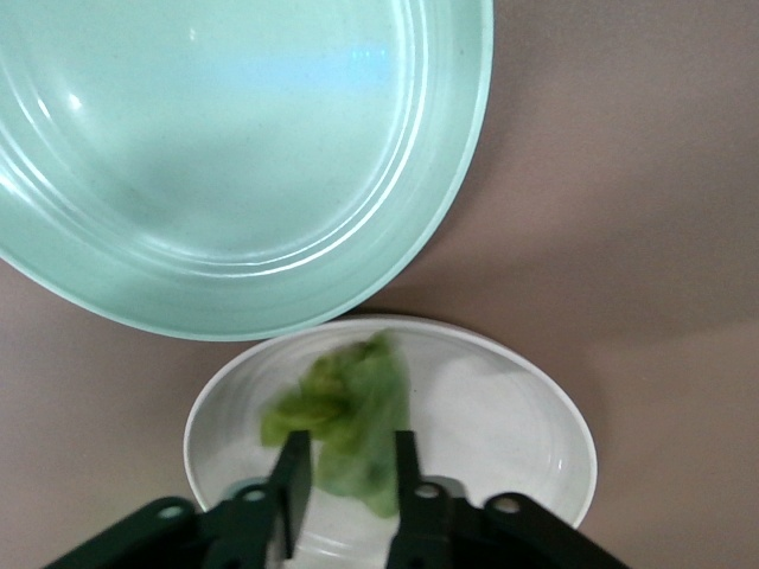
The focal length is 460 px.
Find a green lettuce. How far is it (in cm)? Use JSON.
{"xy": [349, 415], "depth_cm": 18.8}
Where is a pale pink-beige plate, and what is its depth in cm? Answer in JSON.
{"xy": [511, 427], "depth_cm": 21.0}
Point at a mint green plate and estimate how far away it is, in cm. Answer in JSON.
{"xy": [237, 153], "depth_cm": 16.1}
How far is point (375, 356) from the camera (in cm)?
18.7
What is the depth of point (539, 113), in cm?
15.4
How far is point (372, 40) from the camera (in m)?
0.14
